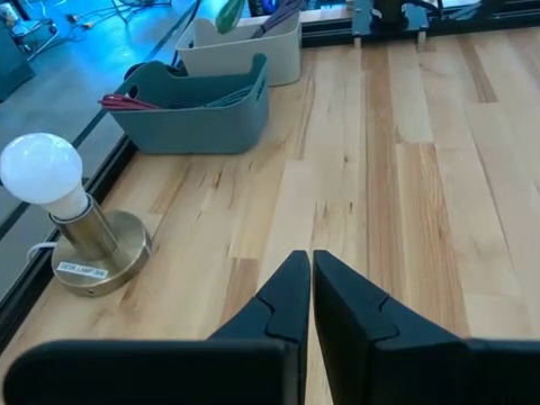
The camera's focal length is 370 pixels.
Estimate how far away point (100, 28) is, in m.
3.720
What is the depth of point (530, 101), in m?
0.460
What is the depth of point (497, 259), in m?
0.320
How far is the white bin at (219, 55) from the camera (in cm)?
56.7
